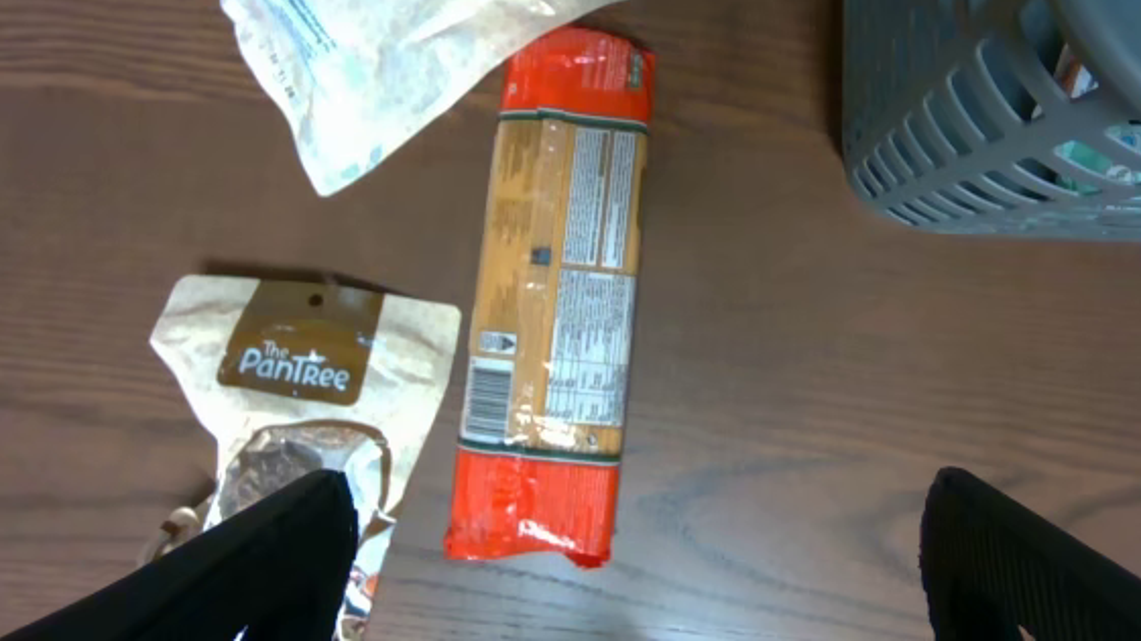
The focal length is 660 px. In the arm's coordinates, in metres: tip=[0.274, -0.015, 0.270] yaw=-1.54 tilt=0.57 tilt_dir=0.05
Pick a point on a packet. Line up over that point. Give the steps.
Packet: at (539, 450)
Where the gripper would land: (620, 393)
Error right in the image ≈ -0.041 m
Error up in the image ≈ -0.030 m
Image right, in the arm's axes = (cos(yaw), sin(yaw)) = (cos(-1.54), sin(-1.54)) = (0.031, -1.000)
Image up, in the arm's axes = (-sin(yaw), cos(yaw)) = (1.000, 0.031)
Move = error right * image right + error up * image up = -0.041 * (0.031, -1.000) + (-0.030) * (1.000, 0.031) = (-0.031, 0.040) m
Goal = tip + move = (0.274, -0.015) + (-0.031, 0.040) = (0.243, 0.025) m
Distance to move = sqrt((-0.031)^2 + 0.040^2) = 0.051 m
Lined up before the move (within 0.02 m)? 0.051 >= 0.02, so no
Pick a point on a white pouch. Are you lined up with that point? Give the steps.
White pouch: at (381, 11)
Where the gripper would land: (620, 393)
Error right in the image ≈ -0.133 m
Error up in the image ≈ 0.204 m
Image right, in the arm's axes = (cos(yaw), sin(yaw)) = (cos(-1.54), sin(-1.54)) = (0.031, -1.000)
Image up, in the arm's axes = (-sin(yaw), cos(yaw)) = (1.000, 0.031)
Move = error right * image right + error up * image up = -0.133 * (0.031, -1.000) + 0.204 * (1.000, 0.031) = (0.200, 0.139) m
Goal = tip + move = (0.274, -0.015) + (0.200, 0.139) = (0.474, 0.124) m
Distance to move = sqrt(0.200^2 + 0.139^2) = 0.244 m
Lined up (within 0.02 m)? 0.244 >= 0.02, so no
